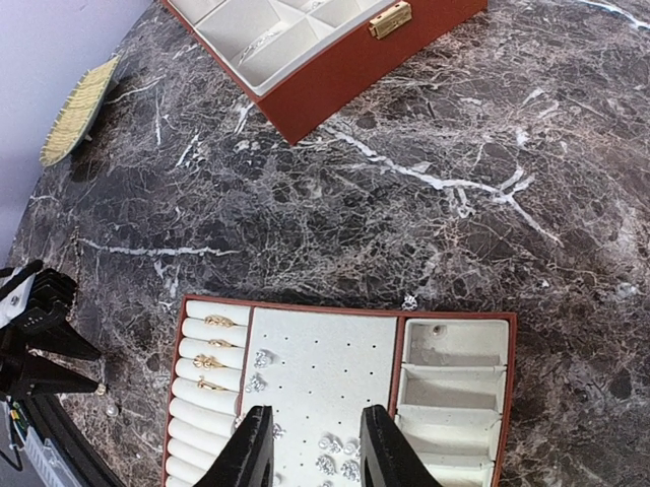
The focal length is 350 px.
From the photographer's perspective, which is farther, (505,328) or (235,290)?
(235,290)

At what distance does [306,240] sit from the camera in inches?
9.37

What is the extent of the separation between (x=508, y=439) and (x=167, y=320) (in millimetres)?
259

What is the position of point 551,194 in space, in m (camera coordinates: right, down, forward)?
(0.148, -0.031, 0.182)

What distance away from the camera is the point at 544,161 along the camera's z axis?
189 millimetres

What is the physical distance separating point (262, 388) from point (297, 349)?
31mm

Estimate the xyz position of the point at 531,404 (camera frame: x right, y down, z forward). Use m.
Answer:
(0.118, 0.088, 0.152)

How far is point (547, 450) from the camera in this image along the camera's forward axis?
0.454 feet

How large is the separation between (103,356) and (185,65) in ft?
1.179

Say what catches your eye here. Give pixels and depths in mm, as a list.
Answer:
- mixed jewelry [330,443]: 163 mm

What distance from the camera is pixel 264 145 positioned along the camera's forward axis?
0.925 ft

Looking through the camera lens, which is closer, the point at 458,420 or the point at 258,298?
the point at 458,420

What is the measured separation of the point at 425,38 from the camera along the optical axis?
24.4cm

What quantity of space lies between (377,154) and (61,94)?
0.666 meters

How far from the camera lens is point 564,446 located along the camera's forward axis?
0.135 m

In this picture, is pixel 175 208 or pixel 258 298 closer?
pixel 258 298

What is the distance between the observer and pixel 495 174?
200mm

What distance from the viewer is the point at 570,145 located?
18.4cm
